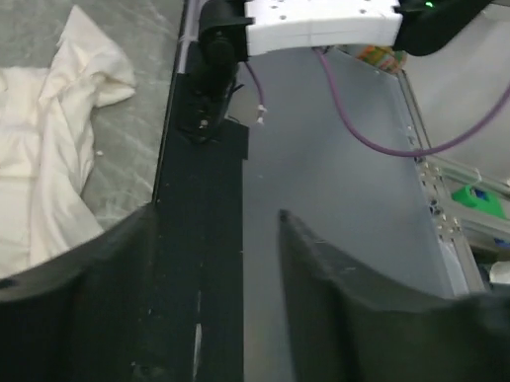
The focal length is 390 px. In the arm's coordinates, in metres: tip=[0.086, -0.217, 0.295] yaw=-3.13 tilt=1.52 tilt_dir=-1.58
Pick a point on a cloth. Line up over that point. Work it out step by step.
Cloth: at (5, 138)
Going straight down, the gripper lands at: (98, 352)
Error right in the picture: about -0.148 m
Error up in the picture: about 0.206 m
Picture right, in the arm's axes = (cos(yaw), sin(yaw)) = (cos(-3.13), sin(-3.13)) = (-1.000, -0.012)
Picture up, in the arm's axes = (-sin(yaw), cos(yaw)) = (0.012, -1.000)
Move = error right * picture right + error up * picture up = -0.148 * (-1.000, -0.012) + 0.206 * (0.012, -1.000) = (0.150, -0.204) m
Goal = tip + move = (0.086, -0.217) + (0.150, -0.204) = (0.236, -0.421) m
Length of the move = sqrt(0.150^2 + (-0.204)^2) = 0.253 m
Already lined up (within 0.02 m)? 0.253 >= 0.02, so no
